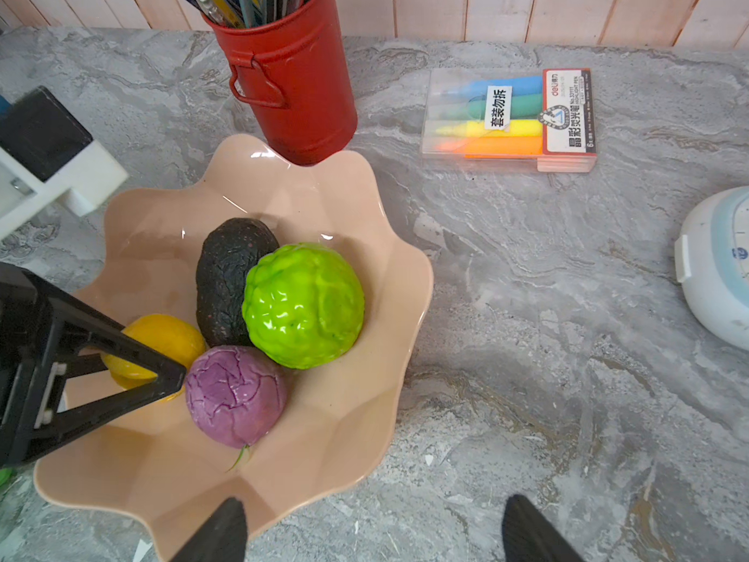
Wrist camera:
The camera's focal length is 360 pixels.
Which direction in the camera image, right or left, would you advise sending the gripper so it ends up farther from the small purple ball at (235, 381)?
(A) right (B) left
(A)

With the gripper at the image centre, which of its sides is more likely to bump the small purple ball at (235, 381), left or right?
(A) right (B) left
(B)

